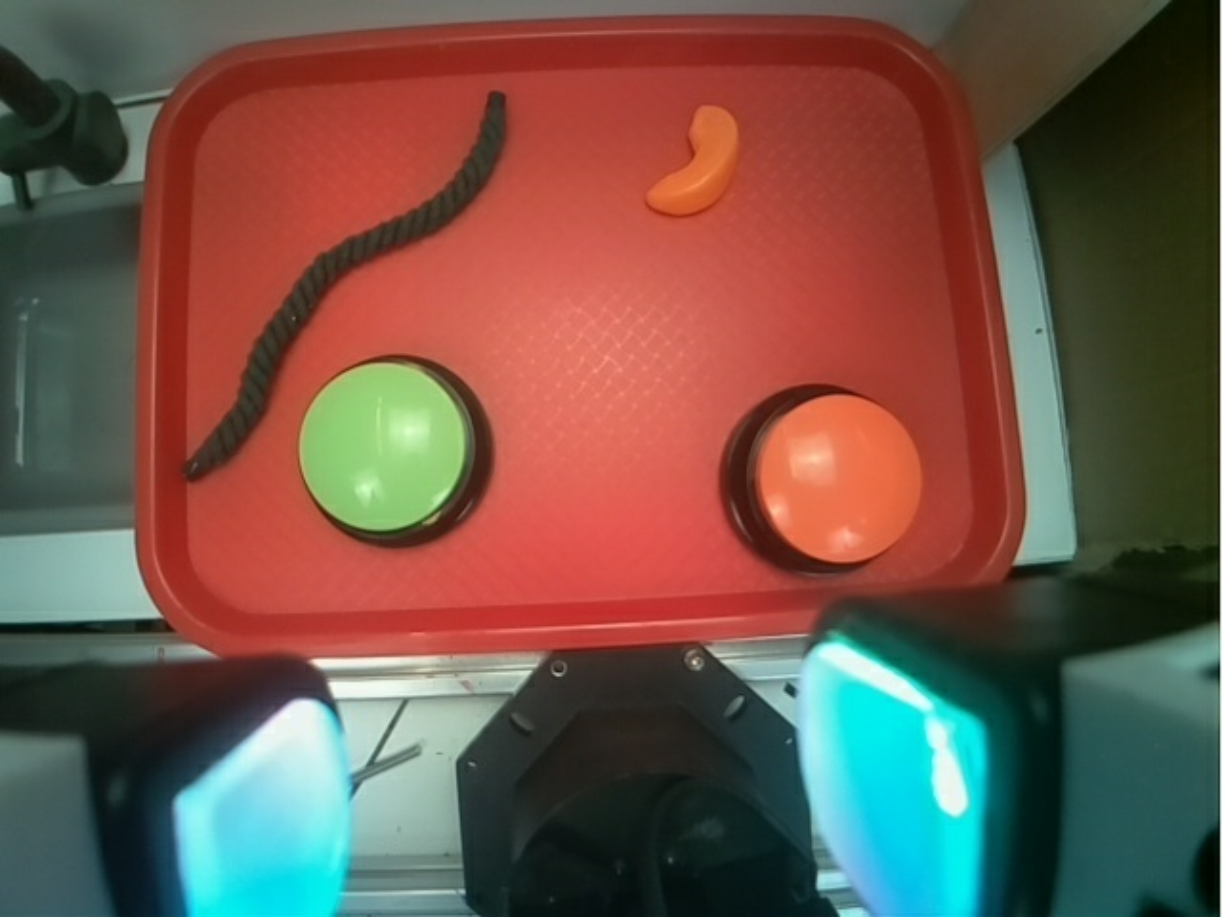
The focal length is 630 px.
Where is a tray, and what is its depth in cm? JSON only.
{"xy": [575, 574], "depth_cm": 29.7}
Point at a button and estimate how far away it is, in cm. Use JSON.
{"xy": [386, 447], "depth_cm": 26.5}
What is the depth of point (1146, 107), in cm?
25.4
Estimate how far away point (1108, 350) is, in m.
0.298
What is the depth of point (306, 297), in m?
0.299
